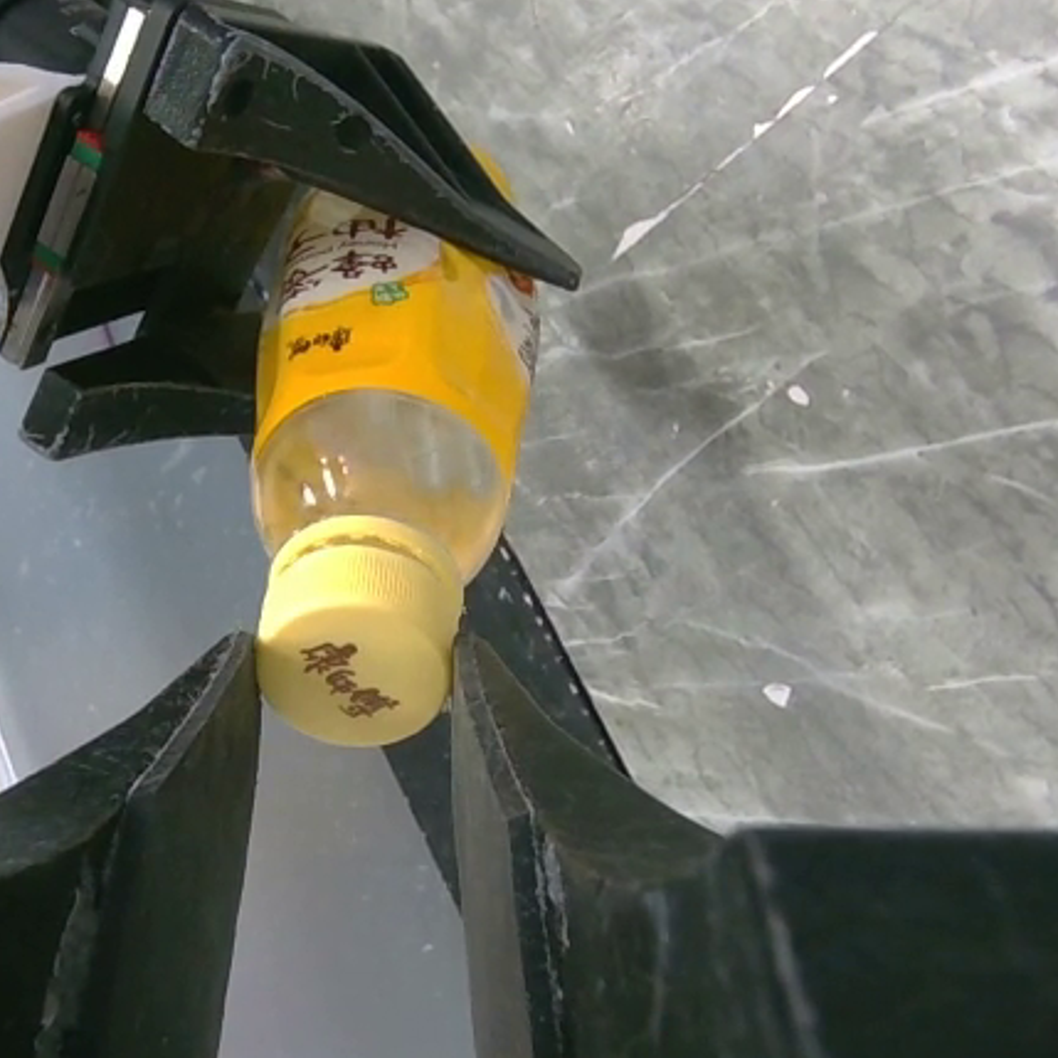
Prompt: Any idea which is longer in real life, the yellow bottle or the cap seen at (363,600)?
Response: The yellow bottle.

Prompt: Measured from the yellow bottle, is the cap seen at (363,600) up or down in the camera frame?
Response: Down.

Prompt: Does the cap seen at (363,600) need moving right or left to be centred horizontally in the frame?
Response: Right.

